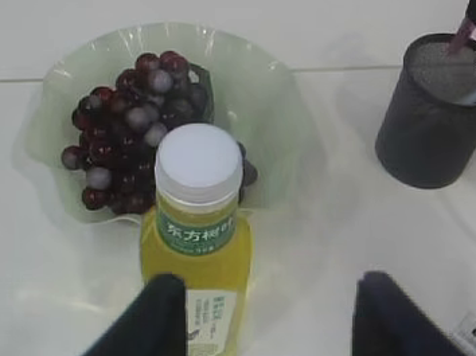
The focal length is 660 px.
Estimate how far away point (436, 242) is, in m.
0.529
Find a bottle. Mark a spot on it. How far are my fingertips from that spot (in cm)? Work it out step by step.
Where the fingertips would meet: pixel (271, 318), depth ~ 12.0 cm
Bottle: pixel (196, 239), depth ~ 32.4 cm
Ahead = object depth - fingertip depth = 32.4 - 12.0 = 20.4 cm
Right of the fingertips ~ -3.3 cm
Down from the fingertips ~ 1.5 cm
Straight-line distance = sqrt(ahead**2 + right**2 + down**2) = sqrt(20.4**2 + (-3.3)**2 + 1.5**2) = 20.7 cm
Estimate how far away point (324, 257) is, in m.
0.511
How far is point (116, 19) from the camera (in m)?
0.661
